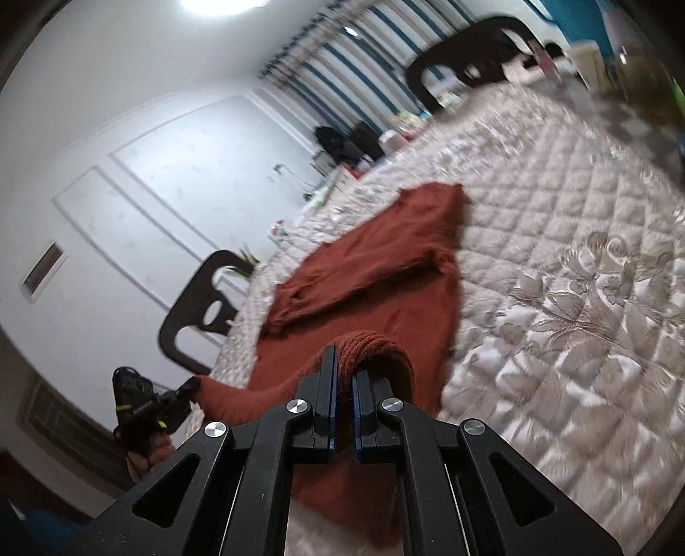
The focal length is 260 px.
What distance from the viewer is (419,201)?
0.312 m

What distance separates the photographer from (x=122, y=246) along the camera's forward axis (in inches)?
51.05

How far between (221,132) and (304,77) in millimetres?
2106

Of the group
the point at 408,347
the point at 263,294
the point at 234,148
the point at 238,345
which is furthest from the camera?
the point at 234,148

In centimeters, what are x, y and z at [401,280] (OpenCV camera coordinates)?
(5.9, -0.6, 25.0)

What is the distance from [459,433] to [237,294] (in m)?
1.985

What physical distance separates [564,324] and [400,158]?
20.44 inches

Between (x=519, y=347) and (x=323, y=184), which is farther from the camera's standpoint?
(x=323, y=184)

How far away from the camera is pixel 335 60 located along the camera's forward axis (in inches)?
116.49

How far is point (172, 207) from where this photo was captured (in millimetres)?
1674

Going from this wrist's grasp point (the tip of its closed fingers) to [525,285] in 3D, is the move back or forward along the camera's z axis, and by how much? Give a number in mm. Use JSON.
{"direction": "forward", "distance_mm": 26}

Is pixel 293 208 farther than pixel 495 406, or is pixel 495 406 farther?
pixel 293 208

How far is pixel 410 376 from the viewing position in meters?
0.122

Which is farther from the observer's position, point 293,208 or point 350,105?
point 350,105

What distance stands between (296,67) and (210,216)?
3.219 meters

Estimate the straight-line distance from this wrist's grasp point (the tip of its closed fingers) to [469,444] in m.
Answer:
0.079

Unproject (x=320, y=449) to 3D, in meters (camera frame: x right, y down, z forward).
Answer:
(-0.006, 0.048, 0.067)

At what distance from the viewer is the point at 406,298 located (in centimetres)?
23.2

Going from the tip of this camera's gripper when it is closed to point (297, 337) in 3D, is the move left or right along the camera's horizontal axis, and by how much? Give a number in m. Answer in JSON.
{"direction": "left", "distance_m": 0.059}

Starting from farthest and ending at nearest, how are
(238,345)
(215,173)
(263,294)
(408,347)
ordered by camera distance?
(215,173) > (263,294) > (238,345) > (408,347)

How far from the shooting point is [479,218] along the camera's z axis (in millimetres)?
233

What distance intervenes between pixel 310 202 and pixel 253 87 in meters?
2.391

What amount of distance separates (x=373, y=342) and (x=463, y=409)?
85 mm

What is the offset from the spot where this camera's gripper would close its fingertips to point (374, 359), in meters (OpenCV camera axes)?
(0.014, -0.005, -0.017)

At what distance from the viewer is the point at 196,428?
1.449ft

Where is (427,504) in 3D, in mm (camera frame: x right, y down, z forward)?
(20, 49, 42)

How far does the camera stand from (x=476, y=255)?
21.0cm
